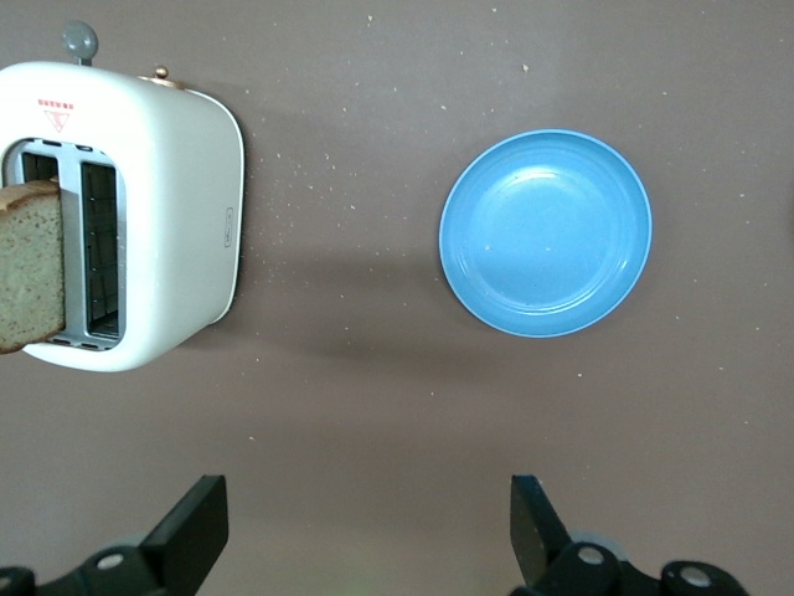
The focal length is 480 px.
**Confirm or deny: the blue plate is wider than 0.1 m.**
Yep

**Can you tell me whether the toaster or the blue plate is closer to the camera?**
The toaster

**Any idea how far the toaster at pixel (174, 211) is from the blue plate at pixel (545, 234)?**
About 0.331 m

